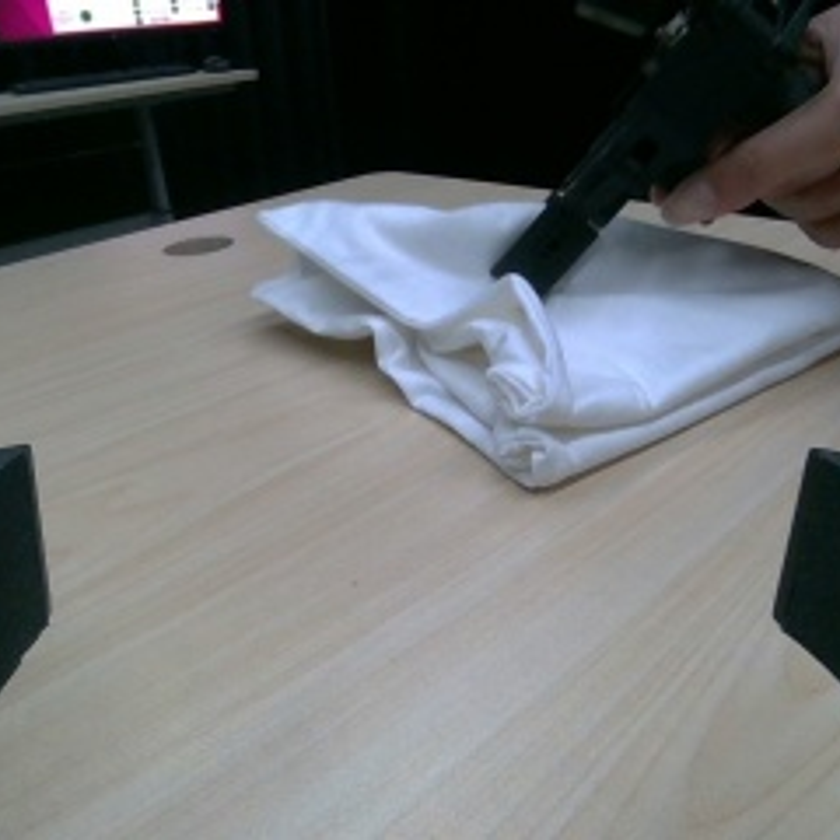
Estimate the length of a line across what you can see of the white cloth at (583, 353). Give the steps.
True size ≈ 21.6 cm
Edges: (257, 295), (763, 386)
Size in the image = √((763 − 257)² + (386 − 295)²) = 514 px
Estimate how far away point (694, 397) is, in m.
0.258
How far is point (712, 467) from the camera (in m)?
0.240
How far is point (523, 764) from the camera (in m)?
0.153
